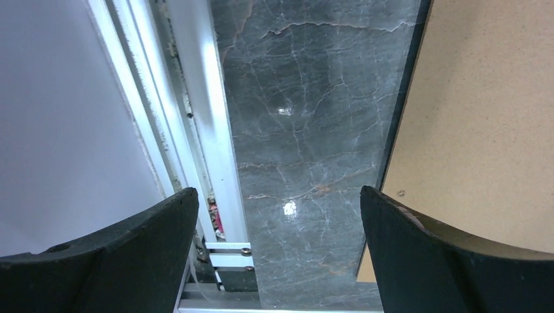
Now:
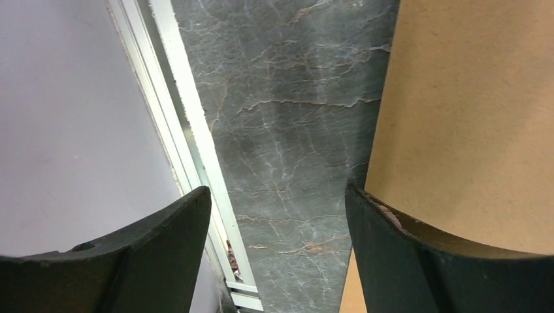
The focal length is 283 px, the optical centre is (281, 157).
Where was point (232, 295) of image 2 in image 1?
[210, 256]
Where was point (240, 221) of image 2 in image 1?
[242, 170]
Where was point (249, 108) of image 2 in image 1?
[277, 32]
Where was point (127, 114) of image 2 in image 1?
[81, 46]
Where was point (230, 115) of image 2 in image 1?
[251, 41]
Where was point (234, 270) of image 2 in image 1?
[215, 230]
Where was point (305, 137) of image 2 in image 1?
[336, 66]
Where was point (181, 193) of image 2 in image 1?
[146, 151]
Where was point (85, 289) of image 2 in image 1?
on the gripper
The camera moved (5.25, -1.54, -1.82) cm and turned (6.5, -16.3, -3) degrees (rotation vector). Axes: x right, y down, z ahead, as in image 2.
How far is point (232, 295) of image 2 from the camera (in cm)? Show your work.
In image 1: (210, 256)
Lens distortion: small
Without the rotation = (210, 256) rotated by (-6.5, 16.3, 3) degrees = (285, 288)
Disparity in x = 285 − 232 = 53 px
Pixels from centre = 285 − 281 = 4 px
Depth = (focal length × move right − pixels from centre × move ahead) ÷ disparity = (283 × 5.25 − 4 × (-1.82)) ÷ 53 = (1485.75 − (-7.28)) ÷ 53 = 1493.03 ÷ 53 = 28.2 cm
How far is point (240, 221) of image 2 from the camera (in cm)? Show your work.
In image 1: (242, 170)
Lens distortion: small
Without the rotation = (242, 170) rotated by (-6.5, 16.3, 3) degrees = (322, 203)
Disparity in x = 322 − 240 = 82 px
Pixels from centre = 322 − 281 = 41 px
Depth = (focal length × move right − pixels from centre × move ahead) ÷ disparity = (283 × 5.25 − 41 × (-1.82)) ÷ 82 = (1485.75 − (-74.62)) ÷ 82 = 1560.37 ÷ 82 = 19.0 cm
